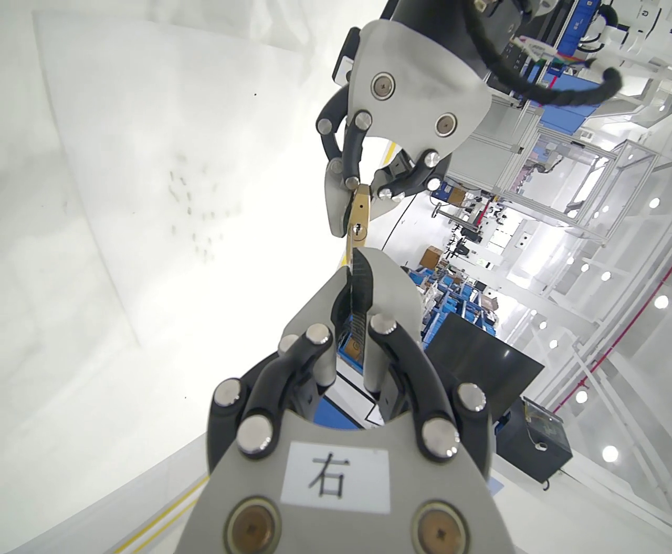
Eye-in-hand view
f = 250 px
* **the surface at x=75, y=210 distance to camera:** 6.6 inches
* **the surface at x=91, y=408 camera range:** 10.0 inches
* **estimated 3D distance, the surface at x=91, y=408 to the surface at x=514, y=485:** 158.1 inches
* **camera depth of the surface at x=617, y=200:** 84.6 inches
* **the surface at x=150, y=337 compared to the surface at x=514, y=485, nearer:** the surface at x=150, y=337
* **depth of the surface at x=120, y=433:** 12.1 inches
* **3D dist the surface at x=617, y=200 to the surface at x=150, y=337:** 133.1 inches
